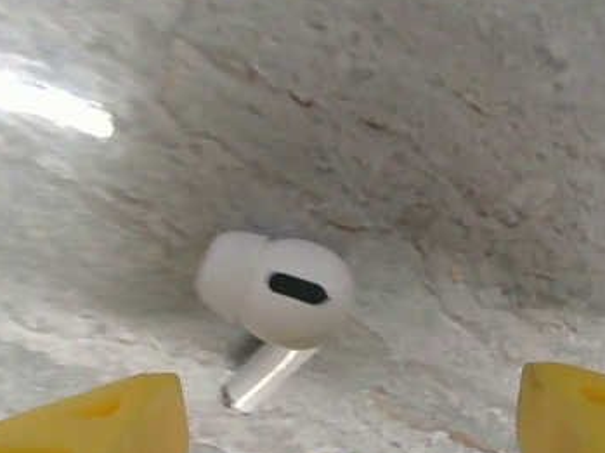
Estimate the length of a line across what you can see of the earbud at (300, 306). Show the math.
Real span ≈ 1.8 cm
Edges: (233, 323), (354, 293)
Span in pixels = √((354 − 233)² + (323 − 293)²) = 125 px
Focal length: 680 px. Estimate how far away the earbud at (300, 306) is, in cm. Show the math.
Depth = focal length × real span / span in pixels = 680 × 1.8 / 125 = 9.8 cm
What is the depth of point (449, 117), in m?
0.095
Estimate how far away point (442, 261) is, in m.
0.104
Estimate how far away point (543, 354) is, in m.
0.112
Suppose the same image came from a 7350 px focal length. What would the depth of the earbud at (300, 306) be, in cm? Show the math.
Depth = focal length × real span / span in pixels = 7350 × 1.8 / 125 = 105.8 cm
